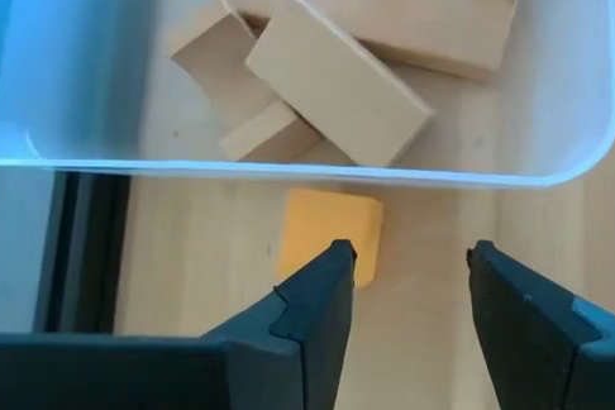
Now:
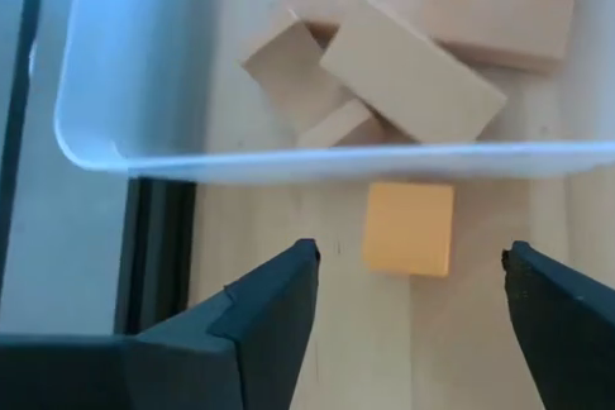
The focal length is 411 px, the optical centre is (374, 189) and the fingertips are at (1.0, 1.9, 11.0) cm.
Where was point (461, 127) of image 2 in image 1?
[383, 143]
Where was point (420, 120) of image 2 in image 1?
[344, 132]
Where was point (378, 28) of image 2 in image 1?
[303, 31]
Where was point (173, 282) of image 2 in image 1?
[100, 279]
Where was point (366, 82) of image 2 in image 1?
[290, 86]
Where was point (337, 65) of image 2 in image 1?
[262, 65]
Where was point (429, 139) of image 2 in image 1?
[351, 150]
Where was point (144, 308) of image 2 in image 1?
[65, 306]
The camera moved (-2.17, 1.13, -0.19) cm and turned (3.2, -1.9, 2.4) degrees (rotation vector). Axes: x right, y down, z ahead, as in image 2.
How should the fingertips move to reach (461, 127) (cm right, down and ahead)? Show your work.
Match in image 1: (383, 143)
Lens distortion: small
Corrected for the turn = (383, 143) rotated by (-3.2, 1.9, -2.4) degrees = (395, 165)
Shift in x = 395 - 461 = -66 px
Pixels from centre = 395 - 374 = 21 px
Depth = (focal length * move right - pixels from centre * move ahead) / shift = (411 * (-2.17) - 21 * (-0.19)) / (-66) = (-891.87 - (-3.99)) / (-66) = -887.88 / (-66) = 13.5 cm
Right of the camera = (x - centre x) * depth / focal length = (461 - 374) * 13.5 / 411 = 2.9 cm
Down from the camera = (y - centre y) * depth / focal length = (127 - 189) * 13.5 / 411 = -2.0 cm
From the fingertips = (right, down, depth) - fingertips = (2.9, -2.0, 13.5) - (1.0, 1.9, 11.0) = (1.9, -3.9, 2.5) cm
Between the fingers? no
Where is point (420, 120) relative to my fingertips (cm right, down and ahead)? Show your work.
Match in image 1: (344, 132)
Lens distortion: small
Corrected for the turn = (344, 132) rotated by (-3.2, 1.9, -2.4) degrees = (356, 156)
Shift in x = 356 - 420 = -64 px
Pixels from centre = 356 - 374 = -18 px
Depth = (focal length * move right - pixels from centre * move ahead) / shift = (411 * (-2.17) - (-18) * (-0.19)) / (-64) = (-891.87 - 3.42) / (-64) = -895.29 / (-64) = 14.0 cm
Right of the camera = (x - centre x) * depth / focal length = (420 - 374) * 14.0 / 411 = 1.6 cm
Down from the camera = (y - centre y) * depth / focal length = (120 - 189) * 14.0 / 411 = -2.4 cm
From the fingertips = (right, down, depth) - fingertips = (1.6, -2.4, 14.0) - (1.0, 1.9, 11.0) = (0.6, -4.3, 3.0) cm
Between the fingers? no
